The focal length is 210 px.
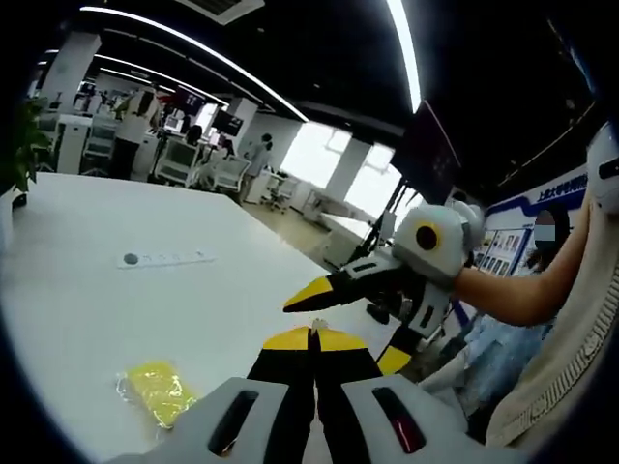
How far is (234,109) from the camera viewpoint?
5204 millimetres

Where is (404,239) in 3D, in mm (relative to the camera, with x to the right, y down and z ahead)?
(89, 7, 186)

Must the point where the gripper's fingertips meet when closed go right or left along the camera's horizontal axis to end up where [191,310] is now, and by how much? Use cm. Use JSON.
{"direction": "left", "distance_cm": 24.0}

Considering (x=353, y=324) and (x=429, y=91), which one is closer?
(x=353, y=324)

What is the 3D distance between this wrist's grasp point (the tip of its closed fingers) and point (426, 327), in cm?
10.0

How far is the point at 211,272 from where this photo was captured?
1.578ft

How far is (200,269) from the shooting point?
46.5cm

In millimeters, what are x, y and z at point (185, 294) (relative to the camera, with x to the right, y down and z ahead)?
(-273, 132, 361)

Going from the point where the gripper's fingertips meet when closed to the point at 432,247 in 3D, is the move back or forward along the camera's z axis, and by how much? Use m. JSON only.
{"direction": "forward", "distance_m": 0.035}

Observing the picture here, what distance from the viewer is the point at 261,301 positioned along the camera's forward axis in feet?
1.583

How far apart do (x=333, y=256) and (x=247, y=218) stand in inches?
91.72

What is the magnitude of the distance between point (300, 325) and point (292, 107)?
5.339m

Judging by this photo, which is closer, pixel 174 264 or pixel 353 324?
pixel 174 264

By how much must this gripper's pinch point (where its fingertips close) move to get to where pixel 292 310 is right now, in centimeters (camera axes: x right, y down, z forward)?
(-1.6, 2.0, 4.9)

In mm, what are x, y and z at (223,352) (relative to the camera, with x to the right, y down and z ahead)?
(-157, 211, 290)

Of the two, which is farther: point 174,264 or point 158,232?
point 158,232

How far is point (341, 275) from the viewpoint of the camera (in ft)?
0.633

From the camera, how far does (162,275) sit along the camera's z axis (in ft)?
1.197

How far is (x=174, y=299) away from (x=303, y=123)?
6.130 metres

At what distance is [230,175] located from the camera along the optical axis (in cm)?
290.6

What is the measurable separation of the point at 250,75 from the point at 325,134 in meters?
2.672

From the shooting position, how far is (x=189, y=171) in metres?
2.090

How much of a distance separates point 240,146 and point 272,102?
6.193 ft

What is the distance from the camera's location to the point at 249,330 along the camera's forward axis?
1.229 feet

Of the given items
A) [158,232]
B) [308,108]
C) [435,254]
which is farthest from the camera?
[308,108]

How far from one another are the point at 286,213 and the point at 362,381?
4954mm

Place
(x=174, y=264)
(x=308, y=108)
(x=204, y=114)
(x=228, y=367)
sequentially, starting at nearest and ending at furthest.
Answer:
1. (x=228, y=367)
2. (x=174, y=264)
3. (x=308, y=108)
4. (x=204, y=114)
